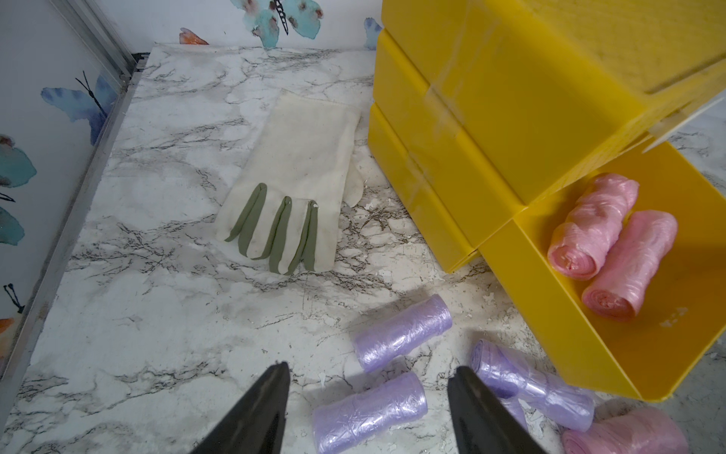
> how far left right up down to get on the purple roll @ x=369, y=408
Right: 0.3 cm and down: 14.4 cm
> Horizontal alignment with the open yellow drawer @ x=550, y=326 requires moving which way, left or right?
Right
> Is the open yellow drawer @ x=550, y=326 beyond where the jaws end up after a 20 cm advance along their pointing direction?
No
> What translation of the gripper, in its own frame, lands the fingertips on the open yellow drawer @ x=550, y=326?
Right: 14.2 cm, down: 6.1 cm and forward: 8.2 cm
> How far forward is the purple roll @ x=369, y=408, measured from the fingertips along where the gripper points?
7.2 cm
